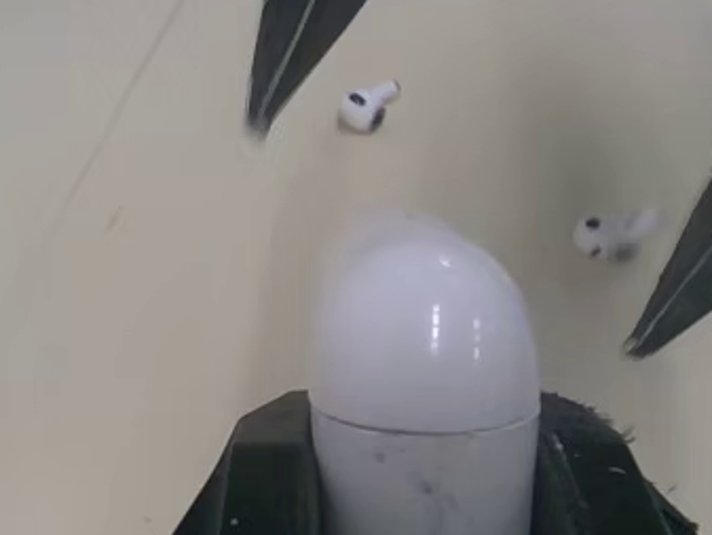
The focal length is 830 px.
Along the viewing direction, how far away is pixel [362, 400]? Report lengths in meters. -> 0.07 m
Is distance camera to pixel [624, 223] smaller than 0.7 m? -> yes
Taking pixel [377, 328] as the closer one, how much farther is pixel [370, 170]? Report lengths in meters. -> 0.25 m
